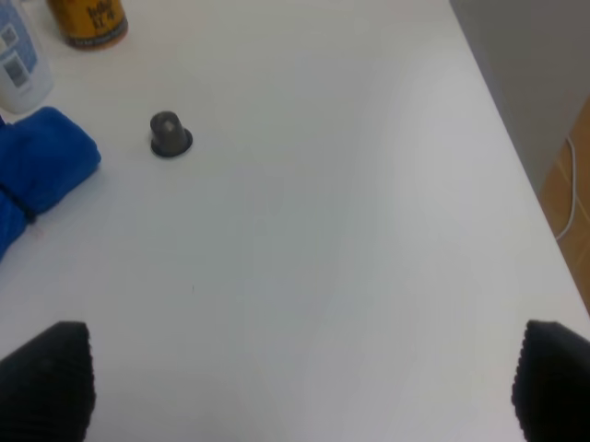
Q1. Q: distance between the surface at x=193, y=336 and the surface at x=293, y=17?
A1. about 35.1 cm

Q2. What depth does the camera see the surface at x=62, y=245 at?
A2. about 41.7 cm

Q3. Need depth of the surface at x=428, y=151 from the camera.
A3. about 45.0 cm

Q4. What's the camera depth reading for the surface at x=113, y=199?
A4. about 43.9 cm

